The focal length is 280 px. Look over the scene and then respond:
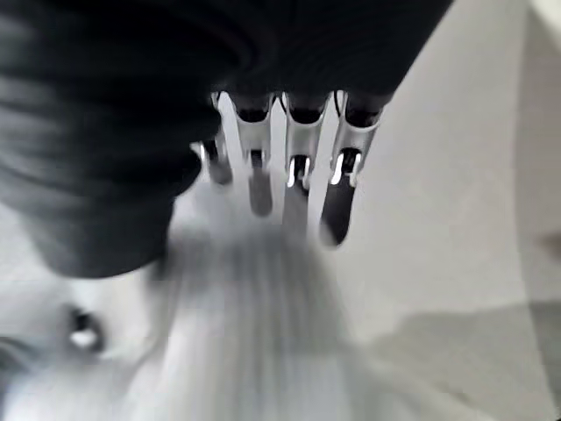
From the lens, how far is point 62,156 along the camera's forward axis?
0.212 feet

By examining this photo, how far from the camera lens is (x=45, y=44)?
0.046m

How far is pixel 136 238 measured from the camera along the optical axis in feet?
0.368

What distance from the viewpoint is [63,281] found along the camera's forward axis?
0.523 ft

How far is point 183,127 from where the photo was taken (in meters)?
0.067

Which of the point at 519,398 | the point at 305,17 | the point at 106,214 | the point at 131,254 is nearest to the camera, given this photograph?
the point at 305,17

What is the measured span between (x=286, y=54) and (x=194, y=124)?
0.027 m

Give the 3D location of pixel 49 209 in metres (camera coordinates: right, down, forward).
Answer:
(-0.063, -0.004, 0.080)

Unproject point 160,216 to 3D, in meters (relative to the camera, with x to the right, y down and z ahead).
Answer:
(-0.037, -0.003, 0.097)

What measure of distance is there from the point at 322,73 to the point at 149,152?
0.157 feet

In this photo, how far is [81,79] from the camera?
0.053m

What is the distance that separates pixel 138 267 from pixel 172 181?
0.077 m

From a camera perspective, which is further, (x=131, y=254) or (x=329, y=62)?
(x=131, y=254)

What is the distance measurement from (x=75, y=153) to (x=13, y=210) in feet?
0.155

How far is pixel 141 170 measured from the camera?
0.074 m

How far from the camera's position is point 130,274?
0.143 metres

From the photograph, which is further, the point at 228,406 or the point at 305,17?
the point at 228,406

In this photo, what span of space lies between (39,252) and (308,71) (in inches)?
4.90

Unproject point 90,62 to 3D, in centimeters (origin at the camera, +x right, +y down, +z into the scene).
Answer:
(-3.2, -2.9, 5.0)

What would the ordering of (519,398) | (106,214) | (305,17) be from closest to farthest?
(305,17) < (106,214) < (519,398)

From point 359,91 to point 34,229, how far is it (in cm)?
12.1

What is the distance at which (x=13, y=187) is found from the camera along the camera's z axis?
79 millimetres

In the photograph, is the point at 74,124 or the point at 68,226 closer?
the point at 74,124
